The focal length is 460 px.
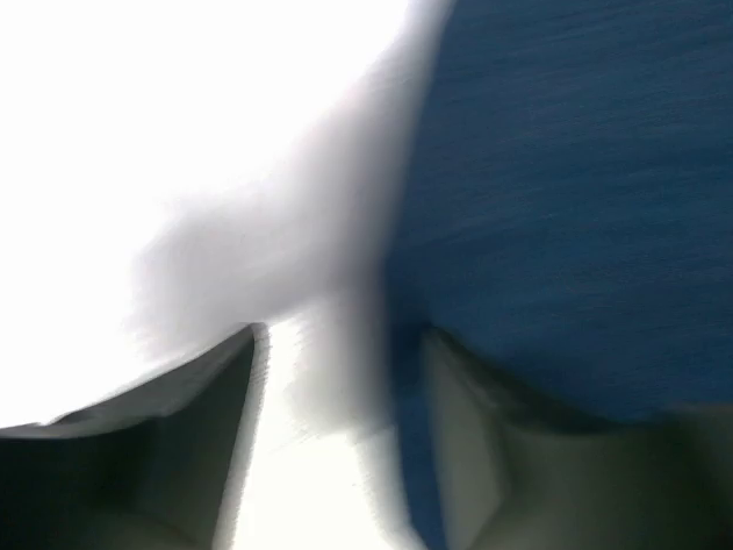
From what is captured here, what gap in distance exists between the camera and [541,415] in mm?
76

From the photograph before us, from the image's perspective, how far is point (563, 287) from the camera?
0.518ft

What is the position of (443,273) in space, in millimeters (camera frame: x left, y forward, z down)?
(-26, 156, 0)

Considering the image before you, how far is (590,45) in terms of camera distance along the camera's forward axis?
149 millimetres

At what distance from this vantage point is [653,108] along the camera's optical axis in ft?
0.490

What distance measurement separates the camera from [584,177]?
0.154 m

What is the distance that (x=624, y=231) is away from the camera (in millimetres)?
156

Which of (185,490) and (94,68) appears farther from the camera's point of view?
(94,68)

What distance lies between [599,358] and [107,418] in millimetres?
149

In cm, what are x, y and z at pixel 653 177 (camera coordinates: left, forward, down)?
(-9.7, 15.3, -3.3)

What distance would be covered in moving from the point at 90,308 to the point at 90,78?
0.081 meters

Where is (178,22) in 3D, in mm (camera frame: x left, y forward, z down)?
(69, 166, -92)

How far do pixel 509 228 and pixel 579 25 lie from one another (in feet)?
0.228

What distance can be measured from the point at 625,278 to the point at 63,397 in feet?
0.663

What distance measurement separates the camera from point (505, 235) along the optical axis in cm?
15.6

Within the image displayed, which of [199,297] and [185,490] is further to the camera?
[199,297]

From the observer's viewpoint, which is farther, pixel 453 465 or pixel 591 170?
pixel 591 170

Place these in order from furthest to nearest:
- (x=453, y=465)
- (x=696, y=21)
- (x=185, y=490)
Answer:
(x=696, y=21) → (x=453, y=465) → (x=185, y=490)

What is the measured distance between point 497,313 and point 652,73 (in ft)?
0.303

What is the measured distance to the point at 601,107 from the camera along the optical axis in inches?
5.94

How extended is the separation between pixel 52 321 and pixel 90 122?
72 millimetres

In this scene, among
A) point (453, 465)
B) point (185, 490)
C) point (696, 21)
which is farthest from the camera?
point (696, 21)

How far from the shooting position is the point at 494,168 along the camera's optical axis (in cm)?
15.6
